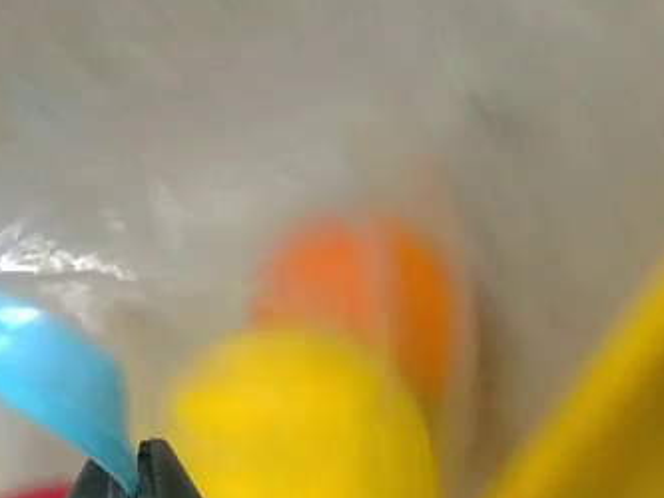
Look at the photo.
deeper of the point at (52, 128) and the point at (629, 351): The point at (52, 128).
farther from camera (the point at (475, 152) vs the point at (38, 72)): The point at (38, 72).
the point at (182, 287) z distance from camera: 39.0 cm.
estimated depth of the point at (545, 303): 34.8 cm.
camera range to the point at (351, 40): 39.8 cm.
